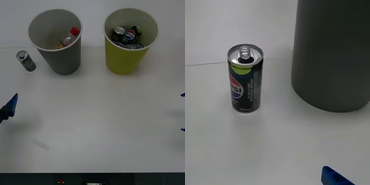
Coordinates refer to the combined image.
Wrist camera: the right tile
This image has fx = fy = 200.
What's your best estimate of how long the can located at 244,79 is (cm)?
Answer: ~11.4 cm.
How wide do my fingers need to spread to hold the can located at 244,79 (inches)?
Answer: ~2.0 in.
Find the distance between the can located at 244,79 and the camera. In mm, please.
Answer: ~298 mm.
